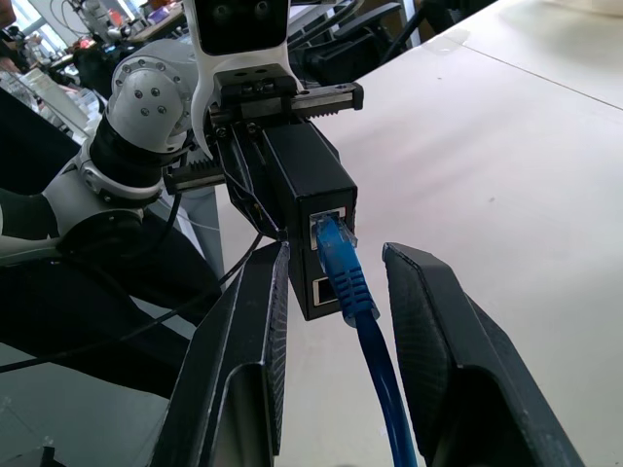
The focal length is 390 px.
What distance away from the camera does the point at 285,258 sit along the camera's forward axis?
8.9 cm

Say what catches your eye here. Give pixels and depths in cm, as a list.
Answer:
- plug (333, 244): 10.7 cm

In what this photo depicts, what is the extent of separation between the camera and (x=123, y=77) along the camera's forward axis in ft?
0.750

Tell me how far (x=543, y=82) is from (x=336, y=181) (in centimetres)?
37.2

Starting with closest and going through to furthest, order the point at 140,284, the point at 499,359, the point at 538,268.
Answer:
the point at 499,359 → the point at 538,268 → the point at 140,284

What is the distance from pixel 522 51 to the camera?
427mm

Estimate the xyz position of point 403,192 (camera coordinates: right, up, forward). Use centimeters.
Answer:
(9.0, 3.8, 35.7)

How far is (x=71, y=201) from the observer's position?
0.905ft

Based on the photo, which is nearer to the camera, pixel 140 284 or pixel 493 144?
pixel 493 144

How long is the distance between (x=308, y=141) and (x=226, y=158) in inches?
1.55

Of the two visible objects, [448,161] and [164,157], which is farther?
[448,161]

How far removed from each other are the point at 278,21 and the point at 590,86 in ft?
1.108

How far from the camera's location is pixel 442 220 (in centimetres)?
31.7

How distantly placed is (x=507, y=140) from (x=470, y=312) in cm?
33.0

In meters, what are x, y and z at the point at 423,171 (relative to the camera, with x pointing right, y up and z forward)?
(0.111, 0.058, 0.364)

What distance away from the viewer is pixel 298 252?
12.2cm

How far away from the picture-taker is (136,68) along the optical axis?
22.5 cm

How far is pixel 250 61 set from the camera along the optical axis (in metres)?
0.167
